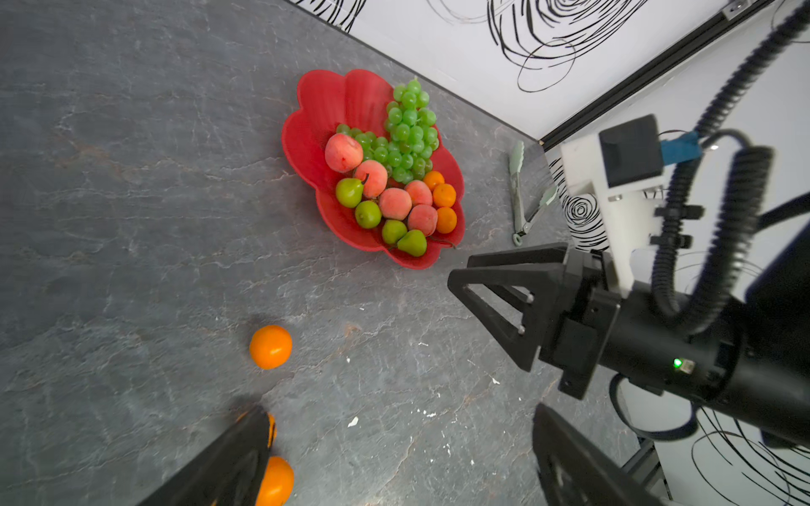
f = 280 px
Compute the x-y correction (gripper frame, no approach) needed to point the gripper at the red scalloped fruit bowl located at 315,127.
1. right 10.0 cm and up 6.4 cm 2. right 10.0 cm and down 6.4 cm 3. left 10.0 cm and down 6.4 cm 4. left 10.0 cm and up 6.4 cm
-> 4
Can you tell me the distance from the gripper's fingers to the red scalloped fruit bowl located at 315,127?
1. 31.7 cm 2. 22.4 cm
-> 1
